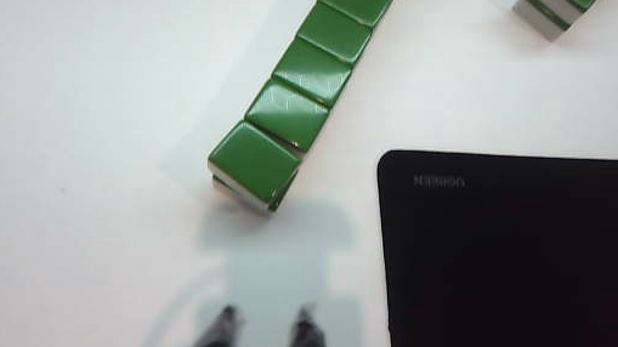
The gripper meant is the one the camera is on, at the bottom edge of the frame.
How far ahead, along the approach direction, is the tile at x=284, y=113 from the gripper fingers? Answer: Roughly 8.8 inches ahead of the tips.
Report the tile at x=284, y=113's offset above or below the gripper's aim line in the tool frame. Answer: The gripper should go 3.2 inches down.
